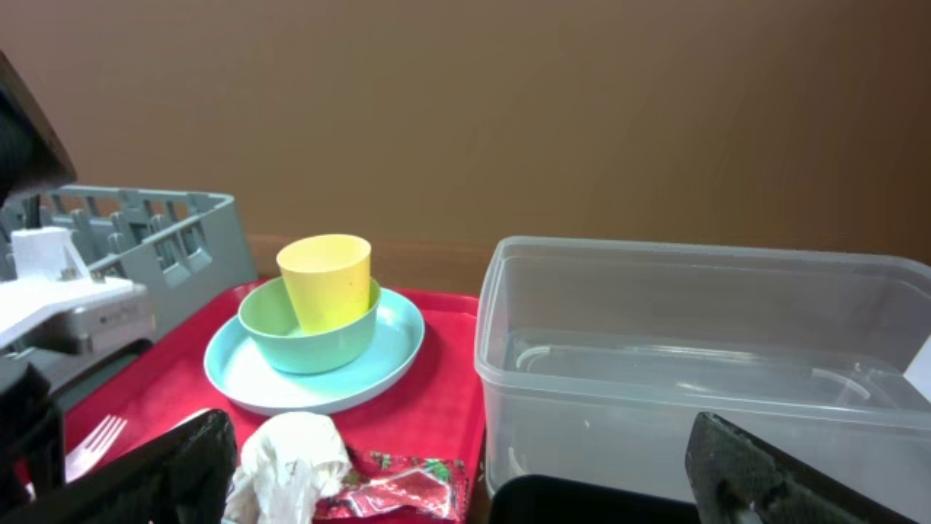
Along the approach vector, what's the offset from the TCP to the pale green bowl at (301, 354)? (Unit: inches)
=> 8.9 in
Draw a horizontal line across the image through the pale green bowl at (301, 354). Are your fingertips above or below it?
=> below
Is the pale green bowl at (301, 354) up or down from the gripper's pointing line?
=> down
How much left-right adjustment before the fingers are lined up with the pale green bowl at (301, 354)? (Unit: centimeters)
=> 12.4 cm to the left
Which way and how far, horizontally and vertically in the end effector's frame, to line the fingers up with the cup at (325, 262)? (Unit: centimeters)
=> 11.5 cm to the left, then 9.3 cm down
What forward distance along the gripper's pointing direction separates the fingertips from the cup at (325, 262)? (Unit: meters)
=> 0.283 m
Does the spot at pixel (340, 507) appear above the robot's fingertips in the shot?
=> no
